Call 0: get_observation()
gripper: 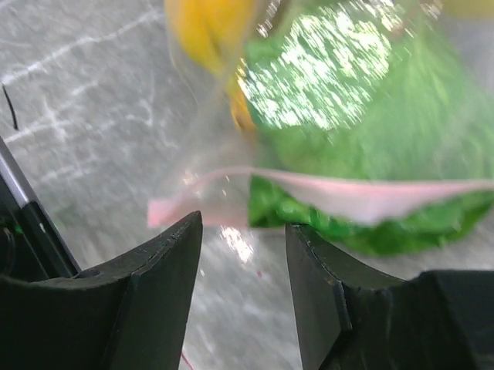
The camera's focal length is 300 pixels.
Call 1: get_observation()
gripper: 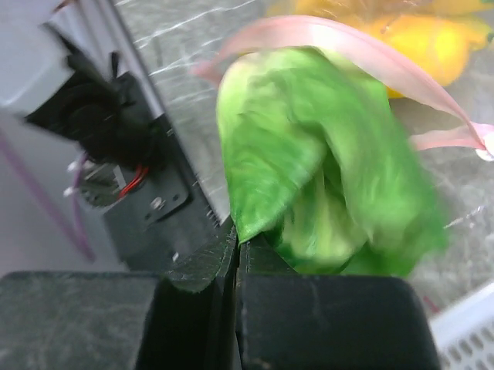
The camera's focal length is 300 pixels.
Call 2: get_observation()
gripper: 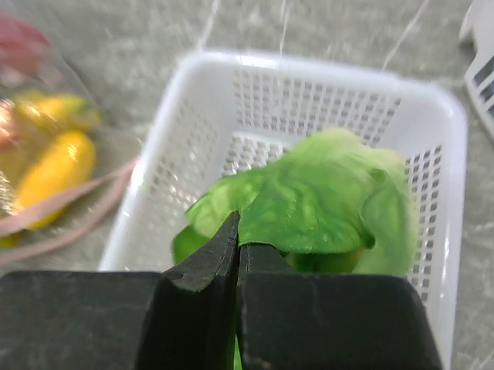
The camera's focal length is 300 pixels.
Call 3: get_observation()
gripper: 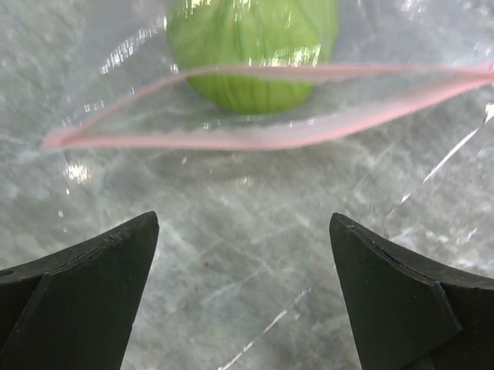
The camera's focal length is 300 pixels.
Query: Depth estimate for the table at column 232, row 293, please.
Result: 20.6 centimeters
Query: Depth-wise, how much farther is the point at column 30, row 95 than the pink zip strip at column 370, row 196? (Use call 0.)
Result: 15.6 centimeters
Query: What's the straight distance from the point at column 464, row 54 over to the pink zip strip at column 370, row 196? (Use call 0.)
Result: 15.5 centimeters
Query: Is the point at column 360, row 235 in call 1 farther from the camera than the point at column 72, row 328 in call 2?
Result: Yes
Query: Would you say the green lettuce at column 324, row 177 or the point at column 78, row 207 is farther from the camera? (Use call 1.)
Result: The point at column 78, row 207
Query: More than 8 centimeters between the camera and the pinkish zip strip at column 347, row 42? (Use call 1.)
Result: Yes
